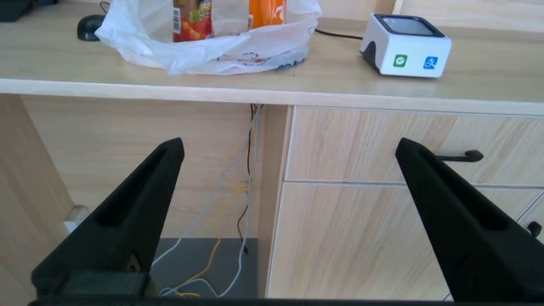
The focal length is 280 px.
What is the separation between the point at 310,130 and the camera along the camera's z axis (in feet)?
1.29

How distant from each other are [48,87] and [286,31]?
314mm

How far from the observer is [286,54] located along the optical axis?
0.39 m

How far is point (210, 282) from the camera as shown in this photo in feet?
3.60

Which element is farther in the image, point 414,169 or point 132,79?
point 132,79

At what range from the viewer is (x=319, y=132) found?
1.296 ft

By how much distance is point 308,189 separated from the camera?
1.567 feet

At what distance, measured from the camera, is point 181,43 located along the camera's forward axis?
0.30 meters

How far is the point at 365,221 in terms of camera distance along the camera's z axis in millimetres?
545

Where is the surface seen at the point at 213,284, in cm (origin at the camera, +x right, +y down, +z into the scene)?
(-21.9, 48.7, 109.2)

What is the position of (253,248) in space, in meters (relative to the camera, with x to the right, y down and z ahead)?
(-0.067, 0.378, 1.191)

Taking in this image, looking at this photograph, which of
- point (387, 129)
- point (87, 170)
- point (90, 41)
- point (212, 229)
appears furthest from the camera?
point (212, 229)

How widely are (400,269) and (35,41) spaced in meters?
0.85

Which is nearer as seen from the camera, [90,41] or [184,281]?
[90,41]

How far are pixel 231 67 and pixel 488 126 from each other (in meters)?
0.38

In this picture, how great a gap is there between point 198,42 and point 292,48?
0.15m

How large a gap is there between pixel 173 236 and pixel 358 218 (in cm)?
95.9

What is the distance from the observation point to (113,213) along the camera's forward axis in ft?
0.28

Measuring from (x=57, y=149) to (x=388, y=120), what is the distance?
41.19 inches

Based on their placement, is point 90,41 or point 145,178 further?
point 90,41

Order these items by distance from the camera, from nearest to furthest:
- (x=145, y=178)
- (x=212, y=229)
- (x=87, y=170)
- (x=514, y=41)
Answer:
(x=145, y=178), (x=514, y=41), (x=87, y=170), (x=212, y=229)

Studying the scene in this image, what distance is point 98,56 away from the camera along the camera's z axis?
15.84 inches

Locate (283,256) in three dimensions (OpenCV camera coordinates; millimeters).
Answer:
(30, 201, 582)
